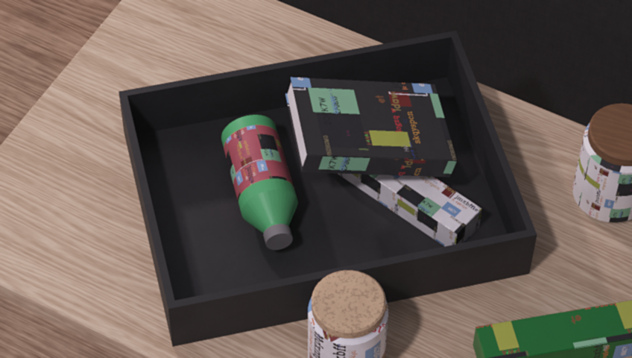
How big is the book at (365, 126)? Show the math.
Actual size ~ 17.4 cm
Endpoints: (291, 124), (447, 129)
Size in the image = sqrt((447 - 291)**2 + (129 - 124)**2) = 156 px
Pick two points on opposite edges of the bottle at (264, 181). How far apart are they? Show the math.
Actual size ~ 6.2 cm
Endpoints: (235, 190), (289, 175)
Size in the image = sqrt((289 - 235)**2 + (190 - 175)**2) = 56 px
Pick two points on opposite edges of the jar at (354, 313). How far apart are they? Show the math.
Actual size ~ 8.0 cm
Endpoints: (308, 313), (387, 313)
Size in the image = 387 - 308 = 79 px
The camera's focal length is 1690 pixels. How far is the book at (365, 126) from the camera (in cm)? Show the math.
Distance = focal length * actual size / size in the image = 1690 * 17.4 / 156 = 188.5 cm
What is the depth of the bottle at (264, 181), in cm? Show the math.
Distance = focal length * actual size / size in the image = 1690 * 6.2 / 56 = 187.1 cm
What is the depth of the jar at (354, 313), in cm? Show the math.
Distance = focal length * actual size / size in the image = 1690 * 8.0 / 79 = 171.1 cm
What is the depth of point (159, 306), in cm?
183.3
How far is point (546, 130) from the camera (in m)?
1.984
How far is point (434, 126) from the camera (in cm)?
187.8
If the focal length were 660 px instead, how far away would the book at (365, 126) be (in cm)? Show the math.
Distance = focal length * actual size / size in the image = 660 * 17.4 / 156 = 73.6 cm
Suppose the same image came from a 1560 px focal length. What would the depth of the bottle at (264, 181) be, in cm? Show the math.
Distance = focal length * actual size / size in the image = 1560 * 6.2 / 56 = 172.7 cm
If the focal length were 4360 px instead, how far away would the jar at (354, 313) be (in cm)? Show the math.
Distance = focal length * actual size / size in the image = 4360 * 8.0 / 79 = 441.5 cm
